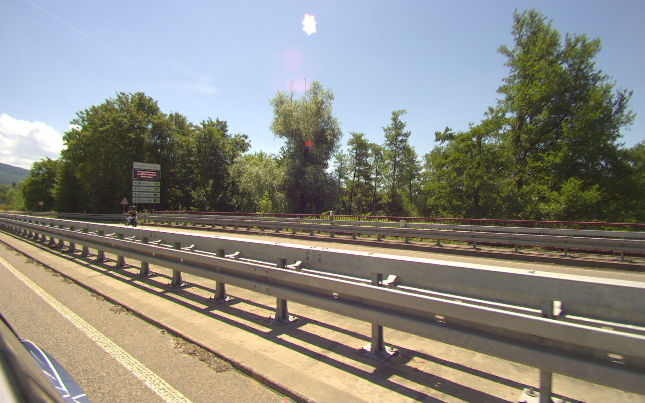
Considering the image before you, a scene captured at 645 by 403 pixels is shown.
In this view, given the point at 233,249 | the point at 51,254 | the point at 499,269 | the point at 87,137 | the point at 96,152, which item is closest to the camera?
the point at 499,269

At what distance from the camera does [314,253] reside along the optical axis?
12.2 metres

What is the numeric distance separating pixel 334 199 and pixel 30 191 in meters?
71.1

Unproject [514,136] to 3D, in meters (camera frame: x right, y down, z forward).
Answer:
(16.30, -5.12, 27.76)

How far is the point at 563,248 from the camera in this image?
33.4 ft

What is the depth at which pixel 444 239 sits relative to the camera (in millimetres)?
12534

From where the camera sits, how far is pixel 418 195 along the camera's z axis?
45.8m

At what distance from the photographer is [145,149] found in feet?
129

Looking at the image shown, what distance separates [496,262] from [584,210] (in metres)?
19.6

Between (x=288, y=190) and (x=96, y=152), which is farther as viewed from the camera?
(x=96, y=152)

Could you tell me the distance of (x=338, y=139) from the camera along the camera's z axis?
34.1 meters

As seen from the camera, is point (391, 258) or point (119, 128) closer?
point (391, 258)

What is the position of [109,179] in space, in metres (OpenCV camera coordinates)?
(-26.34, -2.61, 42.44)

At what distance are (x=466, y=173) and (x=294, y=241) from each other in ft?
46.7

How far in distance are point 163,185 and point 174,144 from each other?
601 centimetres

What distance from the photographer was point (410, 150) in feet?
123

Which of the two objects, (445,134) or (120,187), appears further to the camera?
(120,187)

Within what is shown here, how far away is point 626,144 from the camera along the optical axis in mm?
20312

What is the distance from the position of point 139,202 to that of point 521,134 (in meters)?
36.9

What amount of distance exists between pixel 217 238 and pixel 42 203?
64.8 metres

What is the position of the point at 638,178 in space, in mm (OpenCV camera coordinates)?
(23986, -1581, 25039)

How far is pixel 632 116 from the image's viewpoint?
2243 cm

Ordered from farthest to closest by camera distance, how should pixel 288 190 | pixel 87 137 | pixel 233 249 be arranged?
pixel 87 137, pixel 288 190, pixel 233 249
